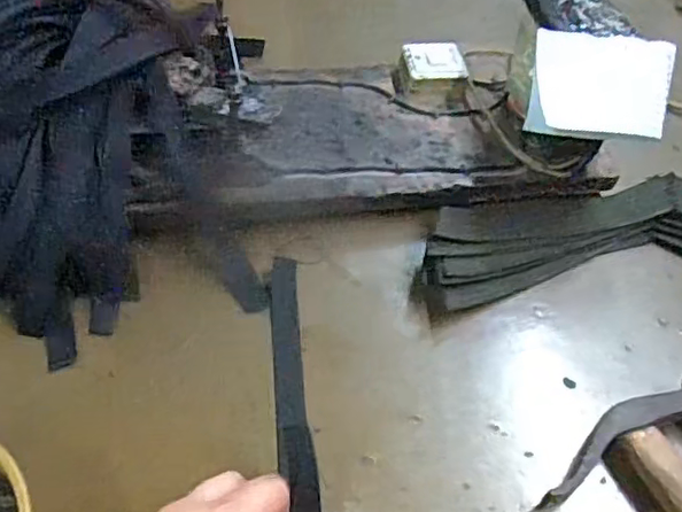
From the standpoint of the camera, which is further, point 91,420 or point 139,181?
point 139,181

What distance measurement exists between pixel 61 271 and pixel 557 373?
0.305m

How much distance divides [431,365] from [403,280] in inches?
2.42

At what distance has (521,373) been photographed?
0.409 metres

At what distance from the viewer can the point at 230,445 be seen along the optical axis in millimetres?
371

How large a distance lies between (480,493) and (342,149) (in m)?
0.243

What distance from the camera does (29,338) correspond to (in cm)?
40.0

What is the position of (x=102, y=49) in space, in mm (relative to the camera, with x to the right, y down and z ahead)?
(-149, -129, 423)

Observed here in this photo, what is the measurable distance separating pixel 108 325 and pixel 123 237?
2.18 inches

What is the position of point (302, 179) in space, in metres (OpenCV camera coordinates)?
(-0.026, -0.051, 0.450)

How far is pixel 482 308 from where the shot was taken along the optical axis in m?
0.435

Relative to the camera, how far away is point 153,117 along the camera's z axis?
432 millimetres

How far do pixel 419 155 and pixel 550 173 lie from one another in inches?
3.74

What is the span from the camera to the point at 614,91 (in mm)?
424

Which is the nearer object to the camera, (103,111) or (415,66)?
(103,111)

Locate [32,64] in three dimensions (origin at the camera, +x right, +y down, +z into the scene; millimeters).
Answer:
(-183, -113, 401)

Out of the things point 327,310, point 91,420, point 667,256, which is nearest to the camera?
point 91,420

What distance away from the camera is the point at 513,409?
0.391m

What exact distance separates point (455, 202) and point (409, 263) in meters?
0.055

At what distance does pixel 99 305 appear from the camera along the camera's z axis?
1.349 ft

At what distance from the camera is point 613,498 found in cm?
35.9

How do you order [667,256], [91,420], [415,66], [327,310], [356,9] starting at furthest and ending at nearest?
[356,9] → [415,66] → [667,256] → [327,310] → [91,420]
